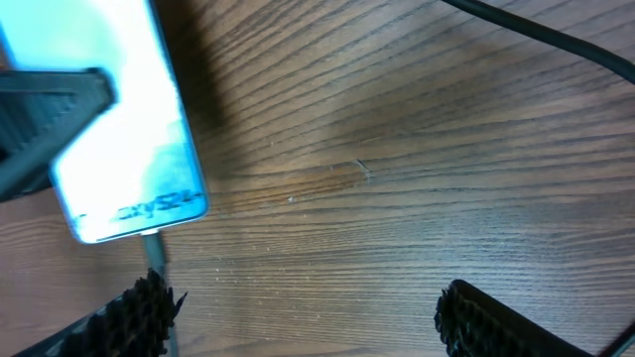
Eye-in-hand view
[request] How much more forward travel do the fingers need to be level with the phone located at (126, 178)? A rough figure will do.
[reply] about 0.08 meters
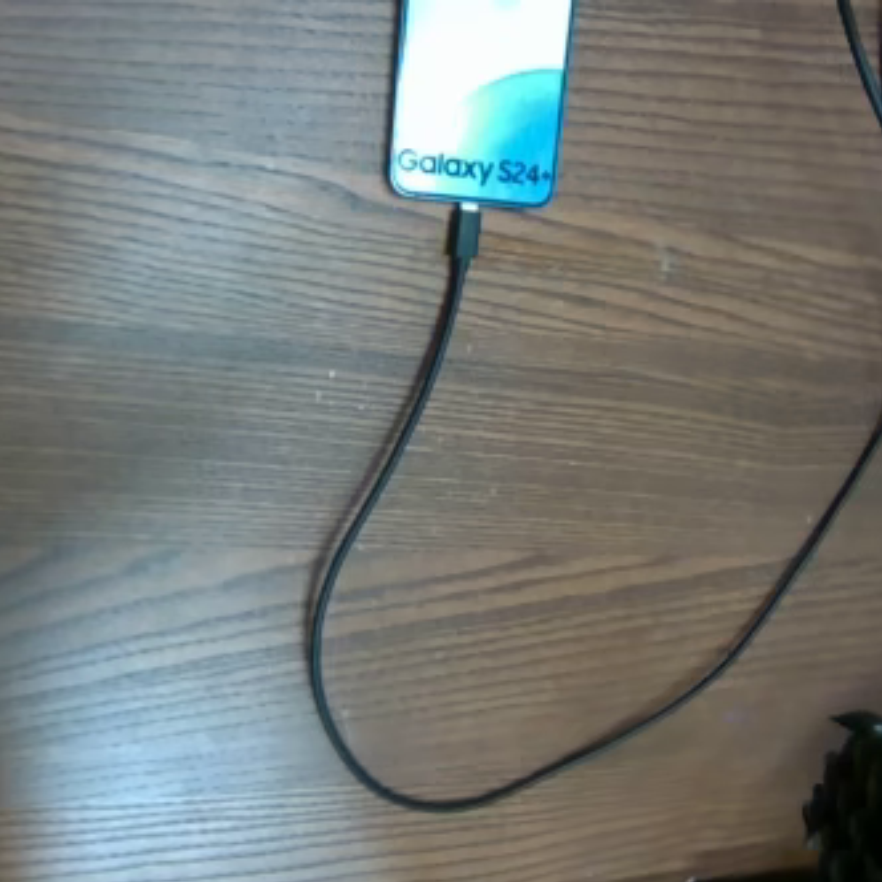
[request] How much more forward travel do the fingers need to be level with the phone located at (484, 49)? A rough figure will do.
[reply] about 0.32 meters
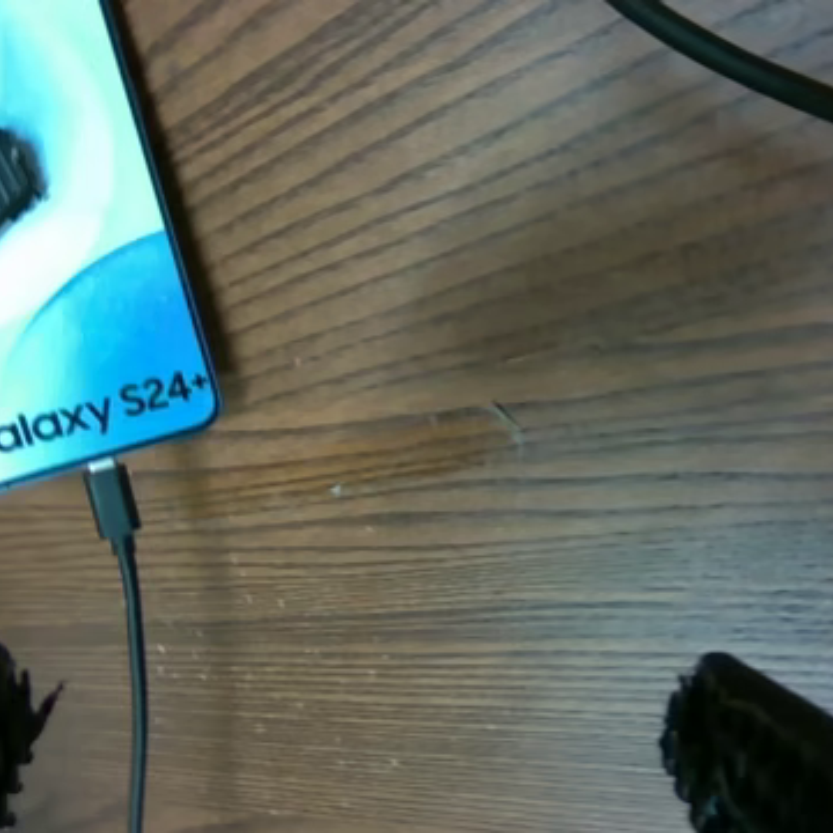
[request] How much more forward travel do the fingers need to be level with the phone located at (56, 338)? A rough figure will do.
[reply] about 0.13 meters
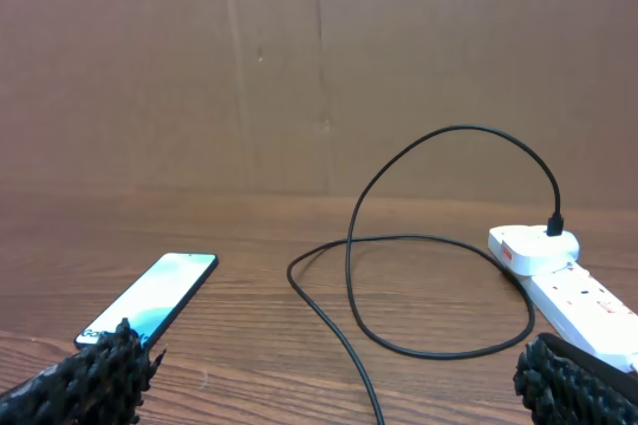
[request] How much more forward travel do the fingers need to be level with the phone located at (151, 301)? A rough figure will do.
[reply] about 0.25 meters
